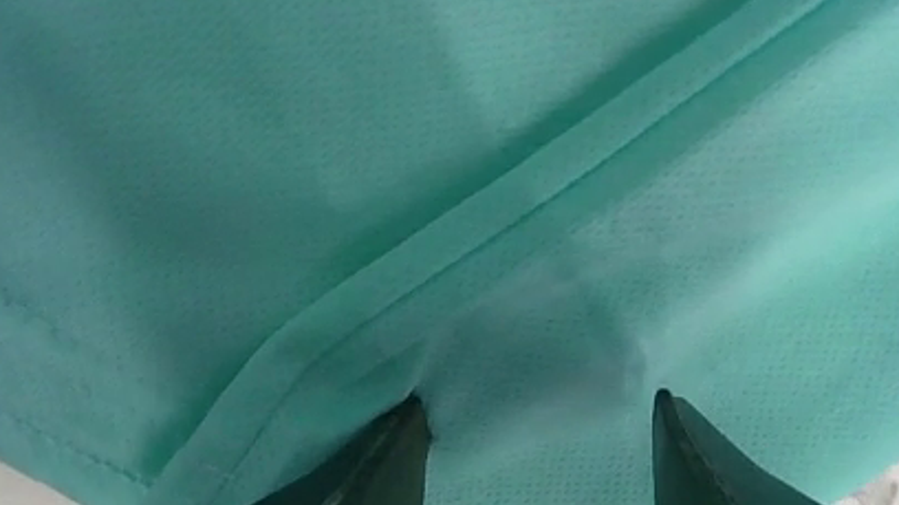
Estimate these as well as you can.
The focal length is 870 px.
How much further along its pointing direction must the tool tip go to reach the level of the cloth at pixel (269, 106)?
In the gripper's forward direction, the gap from the tips to the cloth measures 18 mm.
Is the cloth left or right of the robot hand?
Compared with the jaws, the cloth is off to the left.
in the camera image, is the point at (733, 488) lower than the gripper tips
Yes.
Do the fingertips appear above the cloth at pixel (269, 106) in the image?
No.
